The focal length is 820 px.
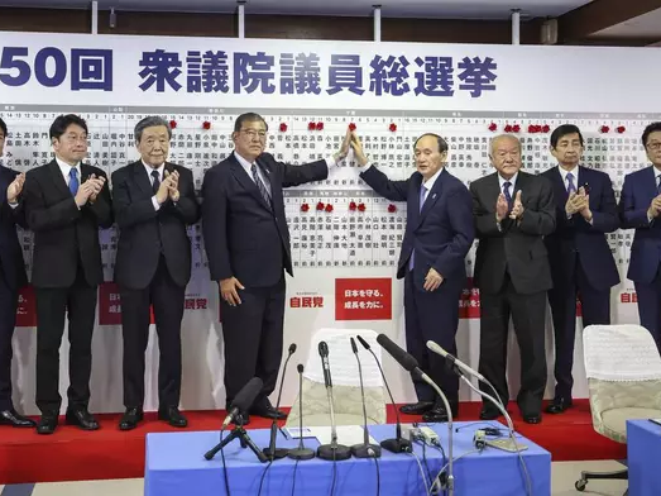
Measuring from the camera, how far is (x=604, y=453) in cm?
452

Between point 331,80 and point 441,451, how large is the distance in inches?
117

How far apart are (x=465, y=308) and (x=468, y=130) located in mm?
1116

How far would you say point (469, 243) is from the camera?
4.53 meters

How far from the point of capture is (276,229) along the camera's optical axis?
4613 mm

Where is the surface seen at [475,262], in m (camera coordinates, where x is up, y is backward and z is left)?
(-0.08, -4.80, -0.85)

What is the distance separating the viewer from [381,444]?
2.67 meters

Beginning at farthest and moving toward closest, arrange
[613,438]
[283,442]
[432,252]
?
[432,252], [613,438], [283,442]

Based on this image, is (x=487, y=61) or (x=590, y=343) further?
(x=487, y=61)

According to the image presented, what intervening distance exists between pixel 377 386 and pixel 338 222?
1755mm

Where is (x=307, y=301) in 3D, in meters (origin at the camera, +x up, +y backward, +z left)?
(-0.33, -5.07, 0.14)

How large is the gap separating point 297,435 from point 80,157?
232cm

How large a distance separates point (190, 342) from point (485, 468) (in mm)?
2750

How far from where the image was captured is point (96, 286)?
4376mm

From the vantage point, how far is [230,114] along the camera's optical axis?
496 centimetres

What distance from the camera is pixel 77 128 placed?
4.35 metres

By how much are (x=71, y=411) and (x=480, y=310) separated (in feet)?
7.70

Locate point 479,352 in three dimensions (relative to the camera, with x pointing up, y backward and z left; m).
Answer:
(-0.63, -4.97, -0.90)

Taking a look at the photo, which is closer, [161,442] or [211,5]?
[161,442]

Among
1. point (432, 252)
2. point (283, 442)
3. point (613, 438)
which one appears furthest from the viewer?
point (432, 252)

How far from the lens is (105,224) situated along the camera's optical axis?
441cm

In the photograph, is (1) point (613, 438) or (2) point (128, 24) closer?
(1) point (613, 438)

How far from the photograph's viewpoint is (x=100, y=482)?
410 cm
